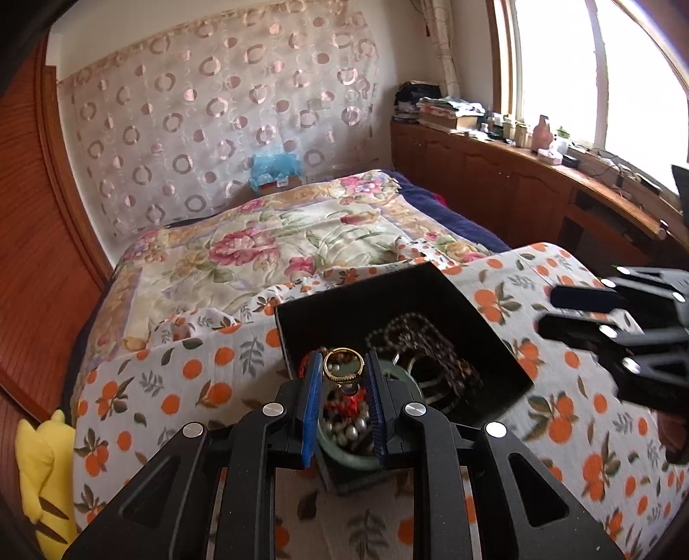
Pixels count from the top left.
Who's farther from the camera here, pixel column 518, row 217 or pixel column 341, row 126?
Seen from the camera, of pixel column 518, row 217 and pixel column 341, row 126 the further one is pixel column 341, row 126.
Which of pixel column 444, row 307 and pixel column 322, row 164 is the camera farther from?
Between pixel column 444, row 307 and pixel column 322, row 164, the greater distance from the camera belongs to pixel column 322, row 164.
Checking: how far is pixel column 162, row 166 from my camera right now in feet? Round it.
From where the picture was taken, pixel column 162, row 166 is about 4 feet away.
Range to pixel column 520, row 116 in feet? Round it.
Measured from the camera, pixel column 520, row 116 is 4 feet away.
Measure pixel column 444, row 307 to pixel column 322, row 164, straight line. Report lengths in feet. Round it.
Going straight from pixel column 444, row 307 to pixel column 322, row 164 covers 6 feet.
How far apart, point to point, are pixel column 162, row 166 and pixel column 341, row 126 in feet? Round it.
The actual distance between pixel column 162, row 166 and pixel column 341, row 126 is close to 4 feet.
